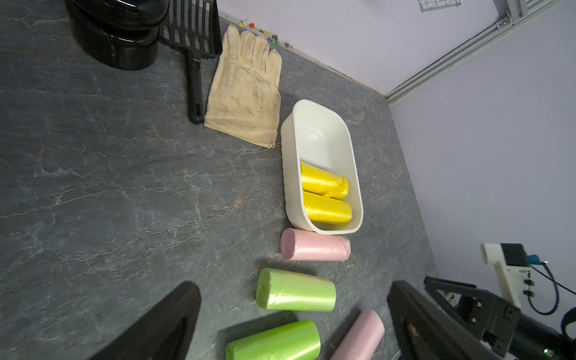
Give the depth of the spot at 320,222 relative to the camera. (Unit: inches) Its depth is about 15 inches.
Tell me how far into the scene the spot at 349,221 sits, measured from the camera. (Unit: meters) Depth: 0.41 meters.
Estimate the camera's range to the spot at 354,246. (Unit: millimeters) Depth: 469 millimeters.
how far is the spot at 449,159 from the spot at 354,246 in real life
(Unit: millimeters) Looks like 504 millimeters.
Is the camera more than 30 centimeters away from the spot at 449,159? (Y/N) Y
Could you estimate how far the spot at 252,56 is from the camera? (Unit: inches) Looks like 16 inches.
